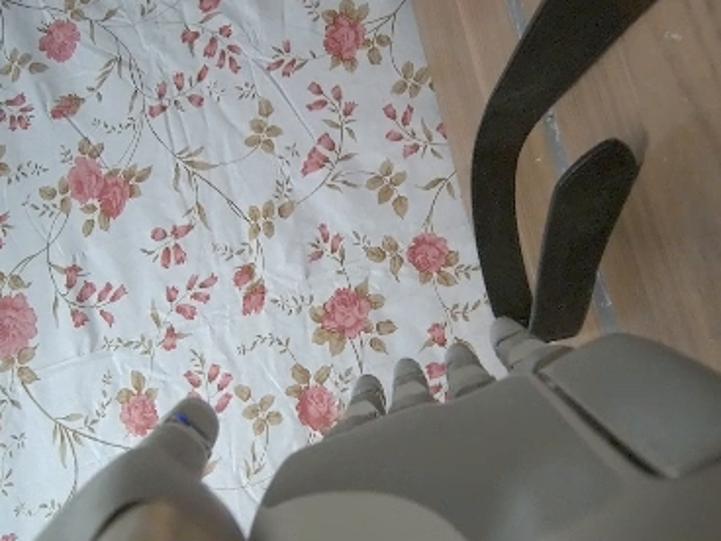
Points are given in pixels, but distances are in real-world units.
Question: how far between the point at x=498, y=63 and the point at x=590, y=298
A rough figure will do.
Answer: 168 mm

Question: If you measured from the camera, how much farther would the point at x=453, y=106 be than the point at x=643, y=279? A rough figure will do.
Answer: 273 mm

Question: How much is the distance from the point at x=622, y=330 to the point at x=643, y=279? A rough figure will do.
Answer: 39 mm

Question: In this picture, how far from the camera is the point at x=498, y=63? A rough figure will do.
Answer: 325 mm

